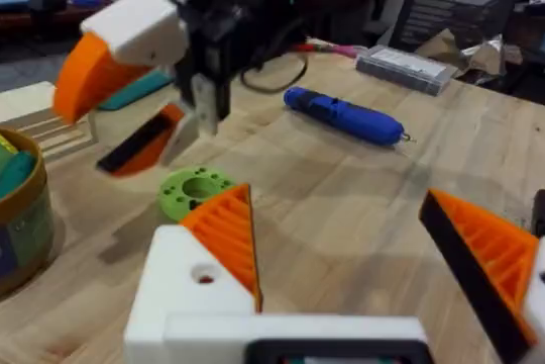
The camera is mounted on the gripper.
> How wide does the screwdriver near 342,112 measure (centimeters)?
4.3 centimeters
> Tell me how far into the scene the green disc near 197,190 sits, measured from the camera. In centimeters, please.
43.7 centimeters
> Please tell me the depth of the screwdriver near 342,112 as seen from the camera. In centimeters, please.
58.0 centimeters
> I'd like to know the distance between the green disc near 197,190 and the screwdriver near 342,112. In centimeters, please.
27.9 centimeters
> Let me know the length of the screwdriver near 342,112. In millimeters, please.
225 millimeters
